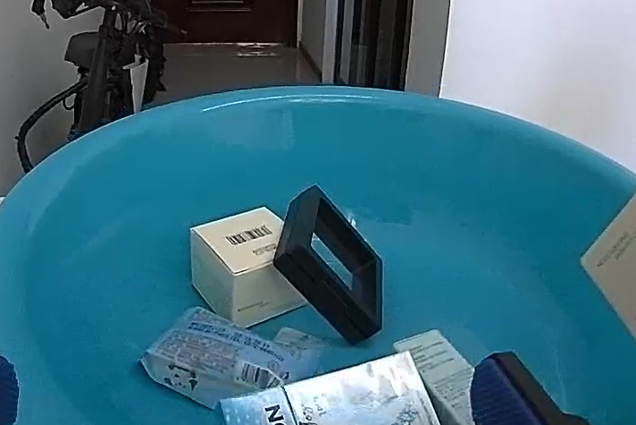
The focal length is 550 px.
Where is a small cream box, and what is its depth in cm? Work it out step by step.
Location: (242, 259)
Edges: (226, 218), (258, 323)
Span in the image = √((258 - 226)² + (323 - 218)²) = 110 px
Actual span ≈ 6.2 cm
Depth = focal length · actual span / span in the image = 550 · 6.2 / 110 = 31.0 cm
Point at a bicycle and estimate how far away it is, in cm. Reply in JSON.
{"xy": [104, 58], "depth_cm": 98.8}
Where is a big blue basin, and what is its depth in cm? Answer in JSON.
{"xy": [86, 237], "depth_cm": 26.0}
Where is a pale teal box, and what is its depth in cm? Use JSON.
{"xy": [456, 398], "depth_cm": 21.6}
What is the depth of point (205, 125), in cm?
33.8
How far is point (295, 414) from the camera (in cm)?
20.1
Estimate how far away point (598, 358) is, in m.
0.241
